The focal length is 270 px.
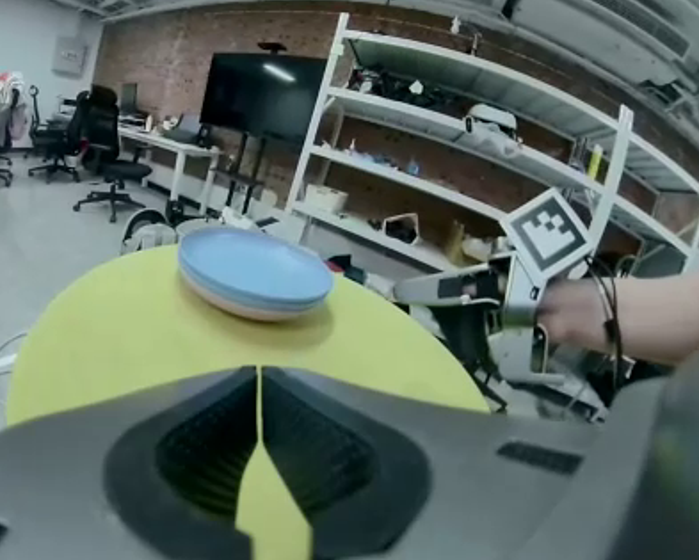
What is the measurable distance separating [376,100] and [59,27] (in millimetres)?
5116

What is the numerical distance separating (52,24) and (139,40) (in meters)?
1.68

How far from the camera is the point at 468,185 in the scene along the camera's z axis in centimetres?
215.5

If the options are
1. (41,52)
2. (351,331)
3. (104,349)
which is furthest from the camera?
(41,52)

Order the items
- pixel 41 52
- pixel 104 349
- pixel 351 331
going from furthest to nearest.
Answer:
pixel 41 52 > pixel 351 331 > pixel 104 349

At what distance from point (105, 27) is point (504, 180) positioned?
614.7cm

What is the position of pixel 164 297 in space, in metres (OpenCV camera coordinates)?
(-0.231, 0.031, 0.289)

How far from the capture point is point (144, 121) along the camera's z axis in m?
2.19

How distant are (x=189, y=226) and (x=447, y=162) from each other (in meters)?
2.02

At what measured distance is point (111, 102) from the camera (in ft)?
4.66

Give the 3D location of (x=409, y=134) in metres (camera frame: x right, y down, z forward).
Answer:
(0.560, -1.176, 2.104)

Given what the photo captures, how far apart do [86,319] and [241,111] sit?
229.0 cm

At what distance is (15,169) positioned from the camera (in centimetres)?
136.2

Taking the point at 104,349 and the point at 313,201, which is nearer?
the point at 104,349

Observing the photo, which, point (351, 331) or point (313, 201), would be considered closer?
point (351, 331)

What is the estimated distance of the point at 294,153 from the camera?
2.32 meters

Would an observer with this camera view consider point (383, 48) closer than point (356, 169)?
Yes

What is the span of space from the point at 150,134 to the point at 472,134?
2.93 metres

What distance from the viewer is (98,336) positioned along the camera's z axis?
19.1 centimetres

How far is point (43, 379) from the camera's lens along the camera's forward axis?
125 millimetres

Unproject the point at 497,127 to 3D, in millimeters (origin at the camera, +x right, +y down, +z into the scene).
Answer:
(924, -840, 1442)

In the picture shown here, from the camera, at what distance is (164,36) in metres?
2.02

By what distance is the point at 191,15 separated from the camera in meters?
1.90
